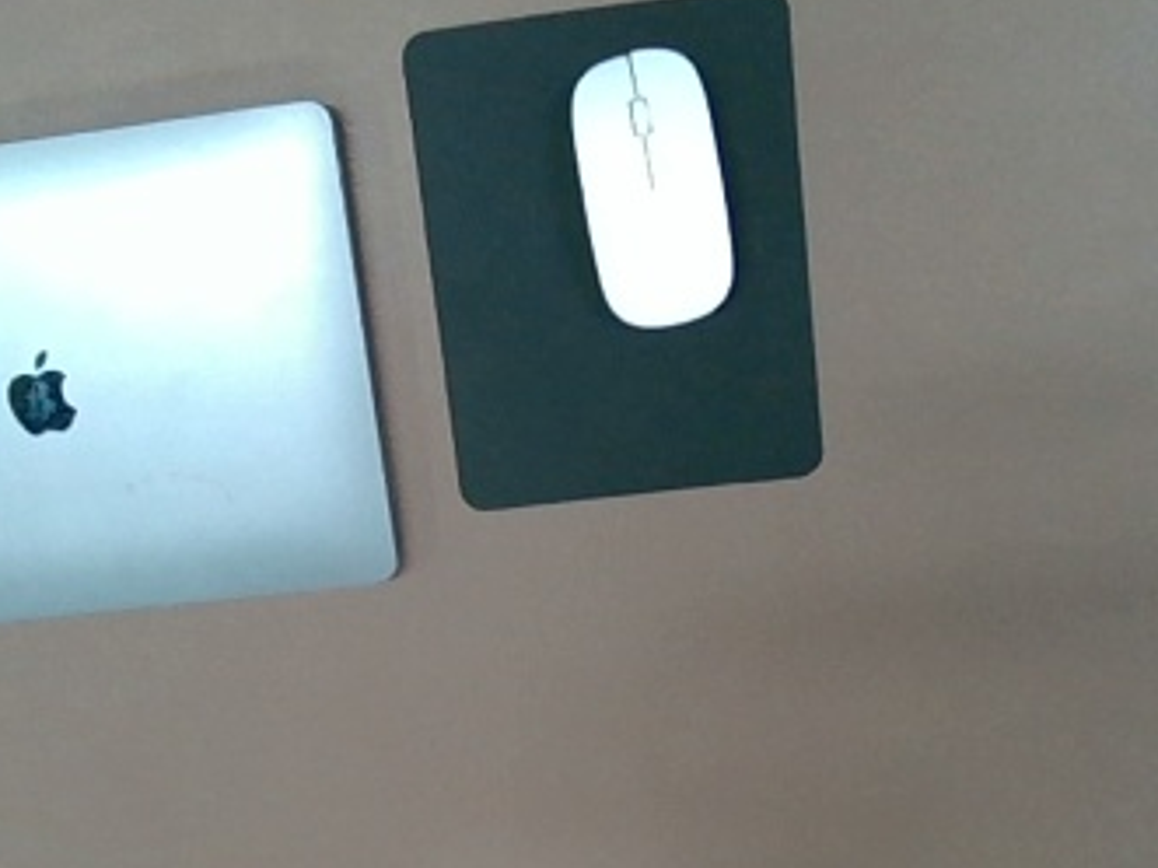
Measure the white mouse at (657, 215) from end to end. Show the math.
Actual size ≈ 11.2 cm
Edge pixels: (629, 55), (677, 324)
Size in pixels = √((677 − 629)² + (324 − 55)²) = 273 px
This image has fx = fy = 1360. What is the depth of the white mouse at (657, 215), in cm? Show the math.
Distance = focal length × actual size / size in pixels = 1360 × 11.2 / 273 = 55.8 cm
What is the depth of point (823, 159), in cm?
58.1
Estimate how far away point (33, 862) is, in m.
0.678
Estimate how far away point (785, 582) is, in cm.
62.6
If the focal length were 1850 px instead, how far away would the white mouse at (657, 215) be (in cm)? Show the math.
Distance = focal length × actual size / size in pixels = 1850 × 11.2 / 273 = 75.9 cm
